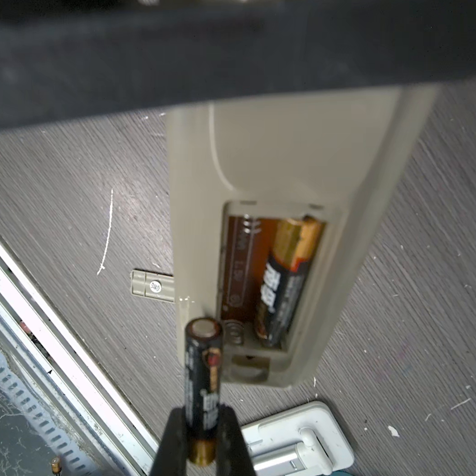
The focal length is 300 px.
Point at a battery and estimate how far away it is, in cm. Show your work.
Position in the image: (204, 335)
Edge pixels: (201, 466), (204, 318)
Size in pixels = sqrt((204 - 201)**2 + (466 - 318)**2) = 148 px
Actual size ~ 4.2 cm
Distance = focal length * actual size / size in pixels = 300 * 4.2 / 148 = 8.5 cm
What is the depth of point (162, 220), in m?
0.26
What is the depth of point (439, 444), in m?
0.26
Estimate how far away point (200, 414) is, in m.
0.08
